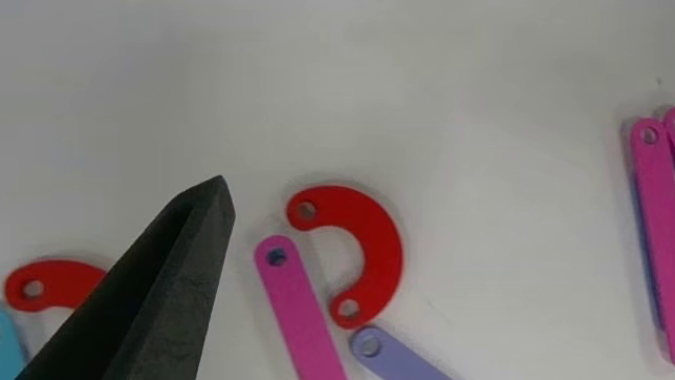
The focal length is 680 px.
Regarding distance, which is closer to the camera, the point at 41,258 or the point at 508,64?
the point at 41,258

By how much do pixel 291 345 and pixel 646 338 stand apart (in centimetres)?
17.8

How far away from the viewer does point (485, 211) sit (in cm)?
33.1

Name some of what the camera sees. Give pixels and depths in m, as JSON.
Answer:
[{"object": "red curve", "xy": [383, 253], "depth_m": 0.320}, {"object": "pink strip", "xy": [320, 373], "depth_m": 0.307}]

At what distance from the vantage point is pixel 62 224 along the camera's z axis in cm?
32.2

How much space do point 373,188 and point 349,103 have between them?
0.04 m

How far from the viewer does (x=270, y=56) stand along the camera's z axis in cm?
33.9

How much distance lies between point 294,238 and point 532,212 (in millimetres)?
119

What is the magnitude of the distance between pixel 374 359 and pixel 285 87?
136 millimetres

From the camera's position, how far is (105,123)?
33.1 cm

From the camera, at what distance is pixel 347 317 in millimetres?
317

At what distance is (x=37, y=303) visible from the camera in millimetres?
308

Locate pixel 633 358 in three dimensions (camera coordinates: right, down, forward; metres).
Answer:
(0.151, 0.086, 0.322)

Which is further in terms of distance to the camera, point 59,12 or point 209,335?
point 59,12

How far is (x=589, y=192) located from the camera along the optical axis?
33.4 centimetres

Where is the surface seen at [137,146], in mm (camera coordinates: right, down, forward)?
(-89, -19, 329)

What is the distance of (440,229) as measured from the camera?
0.33m
